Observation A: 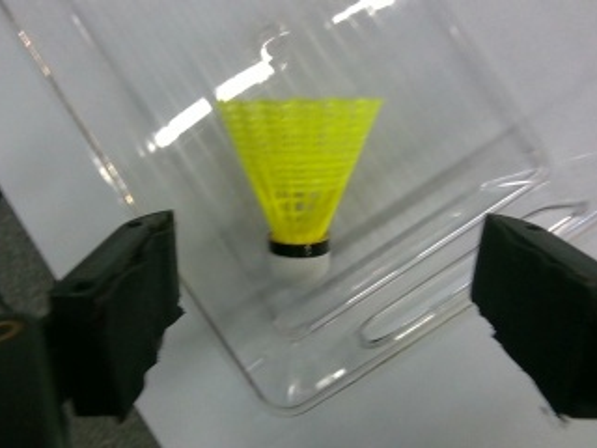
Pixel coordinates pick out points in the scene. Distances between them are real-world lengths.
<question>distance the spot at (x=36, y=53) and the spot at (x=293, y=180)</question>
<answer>150 mm</answer>
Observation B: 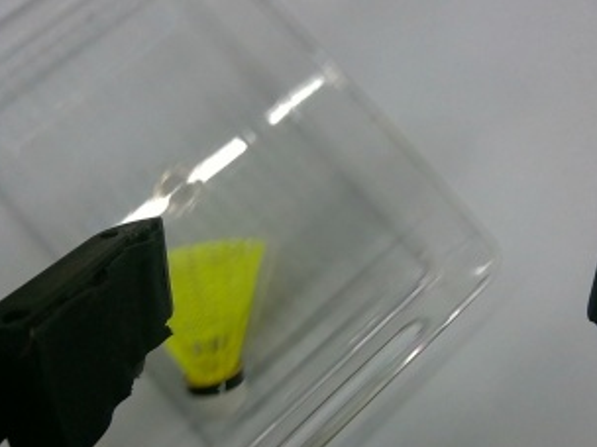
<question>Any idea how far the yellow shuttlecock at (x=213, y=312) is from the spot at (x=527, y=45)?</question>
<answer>229 mm</answer>
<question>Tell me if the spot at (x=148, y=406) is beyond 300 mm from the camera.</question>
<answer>no</answer>
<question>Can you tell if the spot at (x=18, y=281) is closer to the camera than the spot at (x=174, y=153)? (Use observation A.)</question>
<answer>no</answer>
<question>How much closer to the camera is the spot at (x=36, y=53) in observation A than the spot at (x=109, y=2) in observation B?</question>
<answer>52 mm</answer>
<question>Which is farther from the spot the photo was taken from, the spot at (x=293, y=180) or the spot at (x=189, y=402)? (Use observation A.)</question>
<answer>the spot at (x=189, y=402)</answer>
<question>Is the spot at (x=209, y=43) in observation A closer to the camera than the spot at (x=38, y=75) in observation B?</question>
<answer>yes</answer>
